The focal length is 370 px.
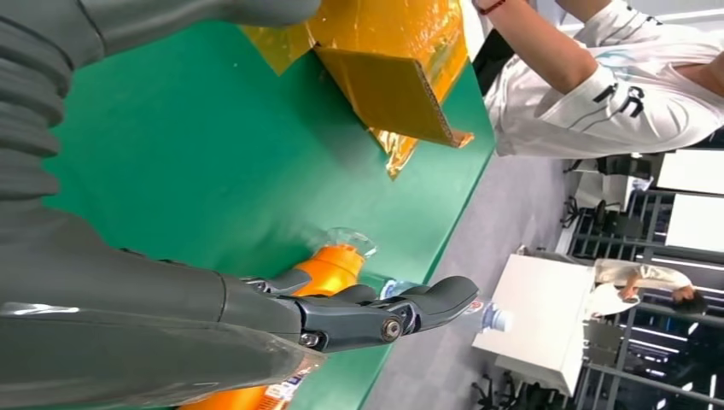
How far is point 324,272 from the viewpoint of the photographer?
0.419m

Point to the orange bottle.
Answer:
[328,267]

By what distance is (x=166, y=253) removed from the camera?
0.316 meters

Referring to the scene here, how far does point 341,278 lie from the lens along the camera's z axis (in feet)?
1.394

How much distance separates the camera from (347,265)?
0.434m
